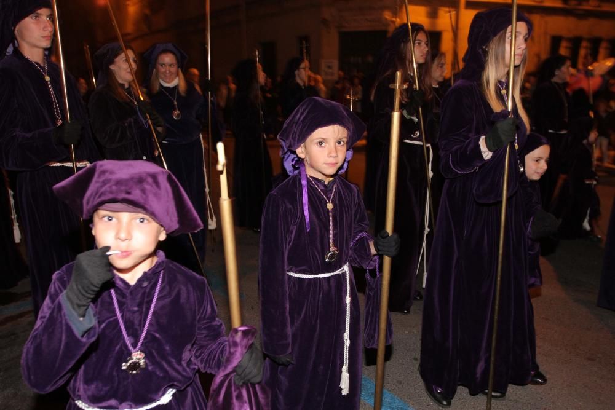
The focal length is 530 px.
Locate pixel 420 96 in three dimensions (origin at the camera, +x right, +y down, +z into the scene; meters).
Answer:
(0.91, -0.88, 4.26)

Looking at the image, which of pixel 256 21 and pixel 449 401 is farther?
pixel 256 21

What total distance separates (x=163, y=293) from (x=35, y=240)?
1.84m

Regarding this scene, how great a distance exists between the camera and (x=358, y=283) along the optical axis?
5.37 m

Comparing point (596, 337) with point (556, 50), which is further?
point (556, 50)

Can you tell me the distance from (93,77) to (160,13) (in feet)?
85.6

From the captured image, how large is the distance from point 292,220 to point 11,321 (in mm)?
3363

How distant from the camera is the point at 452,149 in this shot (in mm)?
3113

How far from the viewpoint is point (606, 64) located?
977cm

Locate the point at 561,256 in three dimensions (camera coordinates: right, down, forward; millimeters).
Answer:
(3141, 631, 6543)

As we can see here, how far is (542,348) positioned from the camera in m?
4.25

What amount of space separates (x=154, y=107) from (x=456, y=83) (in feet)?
10.0

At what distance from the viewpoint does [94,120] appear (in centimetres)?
471

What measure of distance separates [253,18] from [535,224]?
22.9 m

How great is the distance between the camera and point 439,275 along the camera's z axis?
333cm

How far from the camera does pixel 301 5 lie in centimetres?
2136

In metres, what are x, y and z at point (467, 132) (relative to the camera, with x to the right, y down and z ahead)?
(0.94, -0.43, 3.10)

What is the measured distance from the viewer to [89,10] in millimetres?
26844

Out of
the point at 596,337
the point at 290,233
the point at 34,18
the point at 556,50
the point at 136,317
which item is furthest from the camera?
the point at 556,50

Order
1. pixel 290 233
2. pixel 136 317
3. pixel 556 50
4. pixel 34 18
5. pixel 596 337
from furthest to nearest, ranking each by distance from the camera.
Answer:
1. pixel 556 50
2. pixel 596 337
3. pixel 34 18
4. pixel 290 233
5. pixel 136 317

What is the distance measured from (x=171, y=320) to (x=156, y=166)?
1.94ft

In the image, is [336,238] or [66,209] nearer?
[336,238]

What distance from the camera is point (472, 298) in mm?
3258
